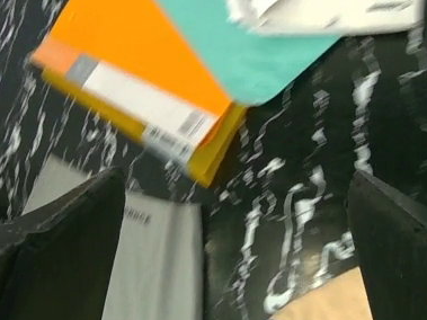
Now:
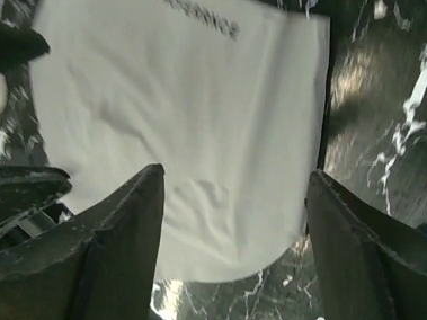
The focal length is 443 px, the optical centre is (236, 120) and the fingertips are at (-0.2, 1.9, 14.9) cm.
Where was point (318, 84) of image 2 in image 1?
[197, 244]
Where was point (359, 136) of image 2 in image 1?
[223, 273]
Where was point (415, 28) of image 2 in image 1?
[241, 203]
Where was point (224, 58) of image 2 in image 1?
[143, 237]
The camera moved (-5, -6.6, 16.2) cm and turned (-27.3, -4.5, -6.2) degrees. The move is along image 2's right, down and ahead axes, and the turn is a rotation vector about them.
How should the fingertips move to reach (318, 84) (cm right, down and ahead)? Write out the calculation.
Same point in image 1: (197, 244)
Lens distortion: small
With the camera's turn undone = (197, 244) rotated by (27.3, 4.5, 6.2) degrees = (231, 26)
Disparity in x = 231 - 318 = -87 px
Pixels from centre = 231 - 236 = -5 px
Depth = (focal length · move right - pixels from centre · move ahead) / disparity = (443 · (-5) - (-5) · 16.2) / (-87) = (-2215 - (-81)) / (-87) = -2134 / (-87) = 24.5 cm
Right of the camera = (x - centre x) · depth / focal length = (318 - 236) · 24.5 / 443 = 4.5 cm
Down from the camera = (y - centre y) · depth / focal length = (84 - 120) · 24.5 / 443 = -2.0 cm
Offset = (right, down, depth) - fingertips = (4.5, -2.0, 24.5) - (-0.2, 1.9, 14.9) = (4.7, -3.9, 9.6) cm
If I closed now, would that point be between the fingertips? no
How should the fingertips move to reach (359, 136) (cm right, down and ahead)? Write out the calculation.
Same point in image 1: (223, 273)
Lens distortion: small
With the camera's turn undone = (223, 273) rotated by (27.3, 4.5, 6.2) degrees = (254, 56)
Disparity in x = 254 - 359 = -105 px
Pixels from centre = 254 - 236 = 18 px
Depth = (focal length · move right - pixels from centre · move ahead) / disparity = (443 · (-5) - 18 · 16.2) / (-105) = (-2215 - 291.6) / (-105) = -2506.6 / (-105) = 23.9 cm
Right of the camera = (x - centre x) · depth / focal length = (359 - 236) · 23.9 / 443 = 6.6 cm
Down from the camera = (y - centre y) · depth / focal length = (136 - 120) · 23.9 / 443 = 0.9 cm
Offset = (right, down, depth) - fingertips = (6.6, 0.9, 23.9) - (-0.2, 1.9, 14.9) = (6.8, -1.0, 9.0) cm
If I closed now, would that point be between the fingertips? no
